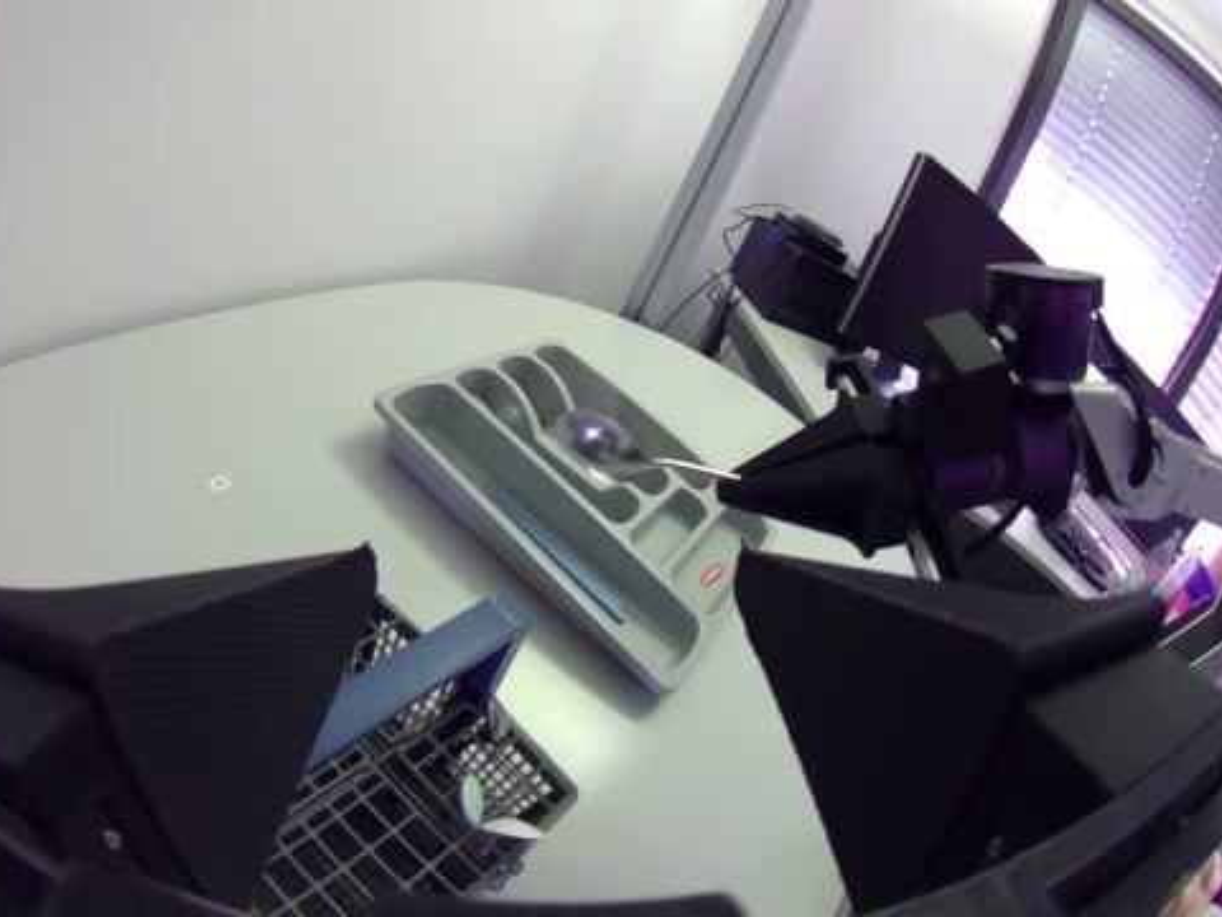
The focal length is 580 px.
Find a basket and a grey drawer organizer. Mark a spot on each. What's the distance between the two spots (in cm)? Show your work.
Basket: pixel (378, 836), depth ≈ 18.4 cm
Grey drawer organizer: pixel (660, 564), depth ≈ 50.2 cm
Difference across the image ≈ 17.4 cm
Depth difference = 50.2 - 18.4 = 31.8 cm
Total distance = √(difference across the image² + depth difference²) = √(17.4² + 31.8²) = 36.2 cm
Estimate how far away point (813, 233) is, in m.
1.253
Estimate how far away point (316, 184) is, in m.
0.630
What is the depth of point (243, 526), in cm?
40.9
